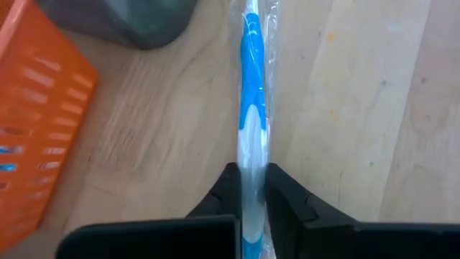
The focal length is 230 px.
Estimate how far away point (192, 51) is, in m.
0.115
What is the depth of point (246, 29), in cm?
10.8
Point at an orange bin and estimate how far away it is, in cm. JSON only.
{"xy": [48, 76], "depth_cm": 8.6}
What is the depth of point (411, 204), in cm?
9.7
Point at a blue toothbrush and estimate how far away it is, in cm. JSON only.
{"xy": [253, 139], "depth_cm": 10.1}
